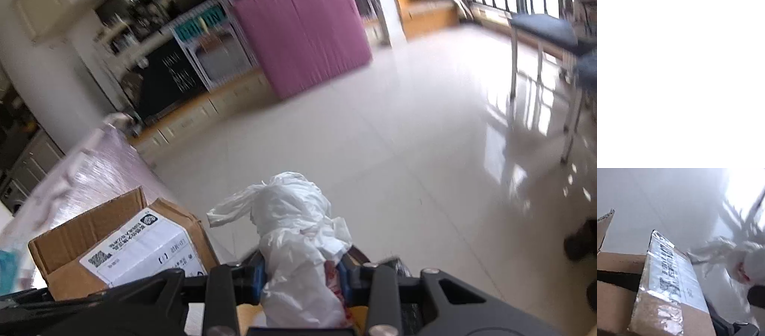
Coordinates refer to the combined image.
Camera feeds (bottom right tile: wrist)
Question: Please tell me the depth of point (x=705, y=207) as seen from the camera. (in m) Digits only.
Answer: 1.45

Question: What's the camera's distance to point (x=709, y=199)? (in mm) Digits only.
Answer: 1524

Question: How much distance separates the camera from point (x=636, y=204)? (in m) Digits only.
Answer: 1.31

